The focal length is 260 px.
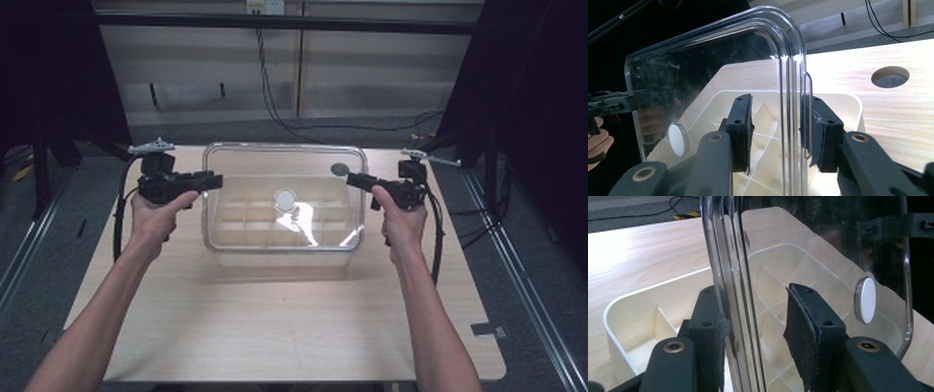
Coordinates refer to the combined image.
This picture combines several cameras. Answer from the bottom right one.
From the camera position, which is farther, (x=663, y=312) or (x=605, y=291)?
(x=605, y=291)

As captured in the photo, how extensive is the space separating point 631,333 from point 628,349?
0.075 feet

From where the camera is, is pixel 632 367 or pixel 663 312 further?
pixel 663 312

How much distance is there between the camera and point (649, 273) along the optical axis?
1.123 feet

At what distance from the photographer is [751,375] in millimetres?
89

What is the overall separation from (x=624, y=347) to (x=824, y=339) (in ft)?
0.777

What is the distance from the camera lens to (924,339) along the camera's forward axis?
0.509 m

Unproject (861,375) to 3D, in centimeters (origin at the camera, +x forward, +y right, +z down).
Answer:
(6.2, 2.3, 1.9)

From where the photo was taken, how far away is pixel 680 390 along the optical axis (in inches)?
2.15

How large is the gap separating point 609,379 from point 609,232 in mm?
237

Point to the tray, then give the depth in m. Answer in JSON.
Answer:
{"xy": [634, 318], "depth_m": 0.236}

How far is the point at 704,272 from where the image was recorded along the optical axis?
0.277 m

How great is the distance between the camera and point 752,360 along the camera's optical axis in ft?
0.292

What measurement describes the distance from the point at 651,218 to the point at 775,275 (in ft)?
5.261

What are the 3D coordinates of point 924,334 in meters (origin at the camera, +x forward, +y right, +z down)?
(0.523, 0.307, 0.076)

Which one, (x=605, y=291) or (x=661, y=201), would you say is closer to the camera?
(x=605, y=291)

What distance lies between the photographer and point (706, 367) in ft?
0.250

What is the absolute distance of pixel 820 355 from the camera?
7.7cm
